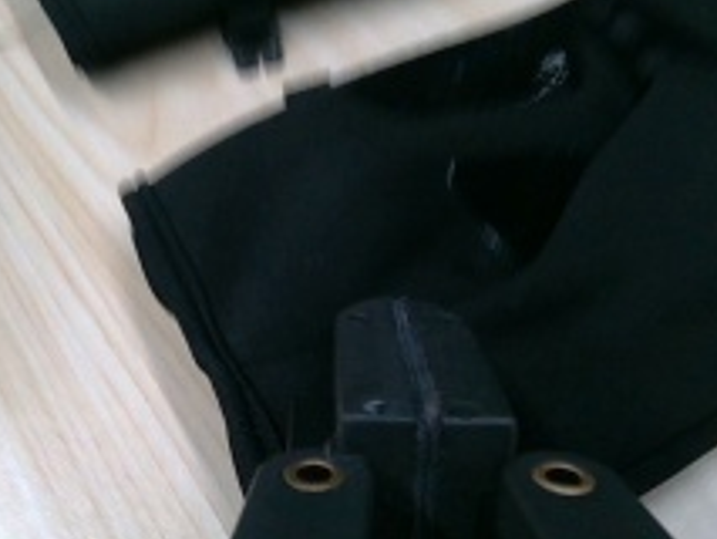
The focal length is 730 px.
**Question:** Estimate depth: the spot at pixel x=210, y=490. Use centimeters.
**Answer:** 11.4 cm.

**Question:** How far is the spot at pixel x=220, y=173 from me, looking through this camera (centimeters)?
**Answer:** 12.6 cm or so.

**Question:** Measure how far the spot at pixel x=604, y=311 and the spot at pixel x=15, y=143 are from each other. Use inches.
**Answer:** Best guess: 5.1 in.

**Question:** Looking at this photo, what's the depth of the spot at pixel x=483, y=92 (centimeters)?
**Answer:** Depth: 14.9 cm.

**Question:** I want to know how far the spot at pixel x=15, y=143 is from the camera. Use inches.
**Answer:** 6.4 in or so.

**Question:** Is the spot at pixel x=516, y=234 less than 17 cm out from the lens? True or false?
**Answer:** True.

